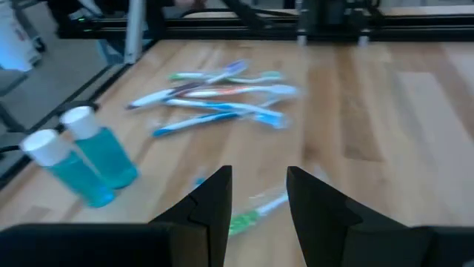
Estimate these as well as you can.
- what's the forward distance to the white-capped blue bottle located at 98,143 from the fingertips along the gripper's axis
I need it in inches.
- 3.9 inches
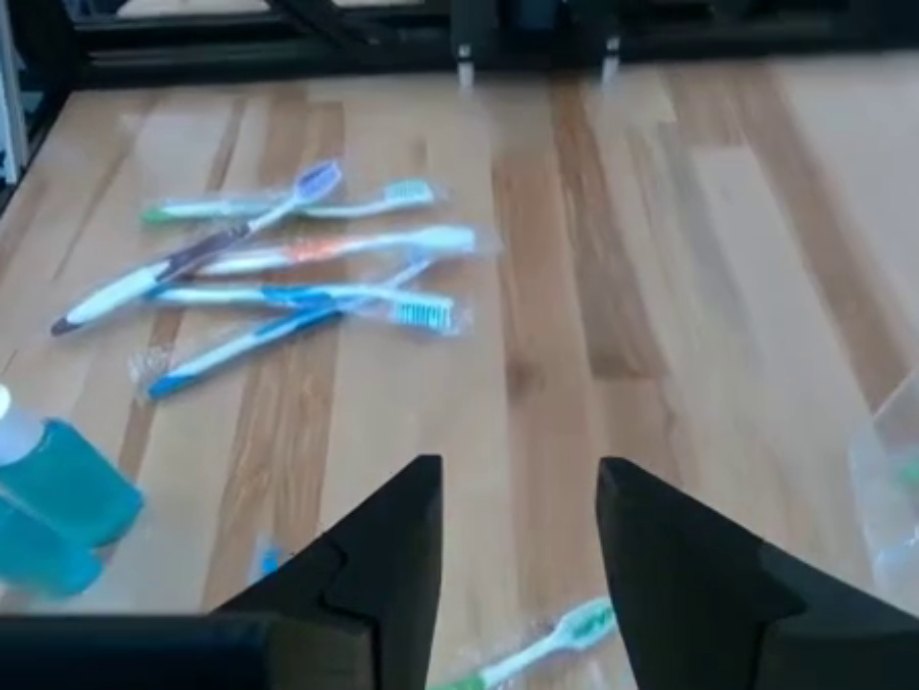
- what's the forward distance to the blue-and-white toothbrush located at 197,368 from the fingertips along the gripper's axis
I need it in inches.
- 8.7 inches
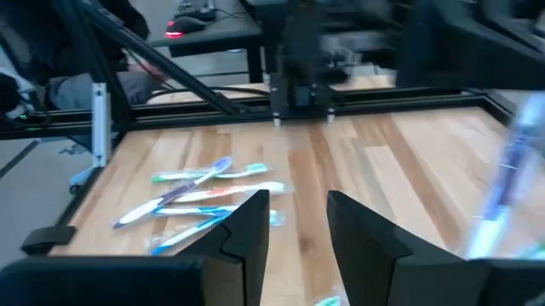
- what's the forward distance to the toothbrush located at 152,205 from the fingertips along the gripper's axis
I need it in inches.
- 9.4 inches
